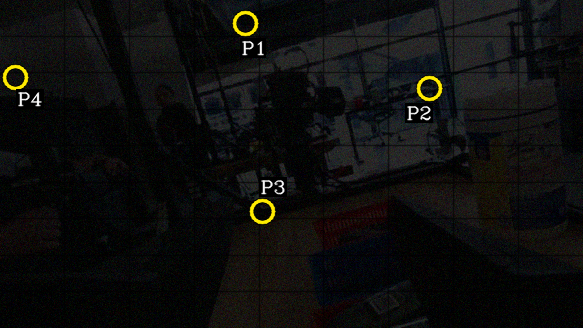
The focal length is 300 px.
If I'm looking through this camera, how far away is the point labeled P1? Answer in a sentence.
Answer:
I'd say 12.8 feet.
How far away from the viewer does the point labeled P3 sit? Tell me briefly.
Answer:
About 2.5 feet.
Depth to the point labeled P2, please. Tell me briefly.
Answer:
Roughly 12.6 feet.
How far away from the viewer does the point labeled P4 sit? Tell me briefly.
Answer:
Around 10.5 feet.
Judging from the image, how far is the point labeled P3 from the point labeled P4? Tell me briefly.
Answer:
12.9 feet
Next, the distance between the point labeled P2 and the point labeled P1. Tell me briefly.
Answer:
roughly 8.4 feet
